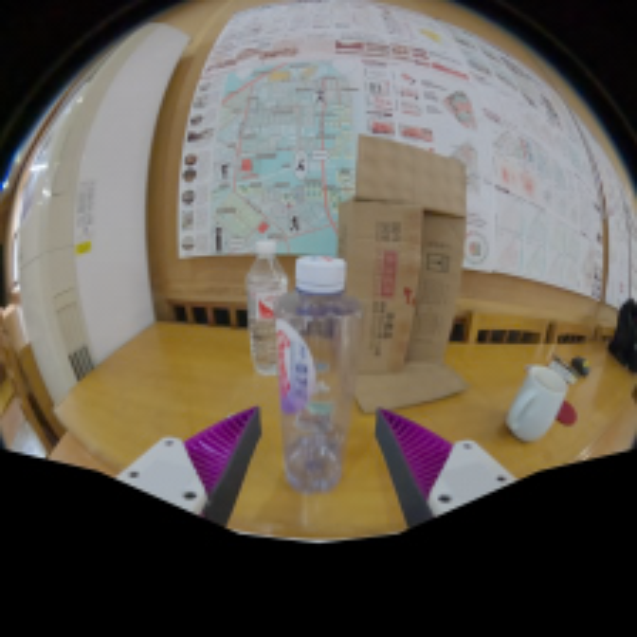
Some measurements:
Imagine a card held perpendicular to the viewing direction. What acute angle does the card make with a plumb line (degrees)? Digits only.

21

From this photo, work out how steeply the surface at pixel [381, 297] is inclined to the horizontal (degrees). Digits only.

89

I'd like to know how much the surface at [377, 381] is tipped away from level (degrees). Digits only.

2

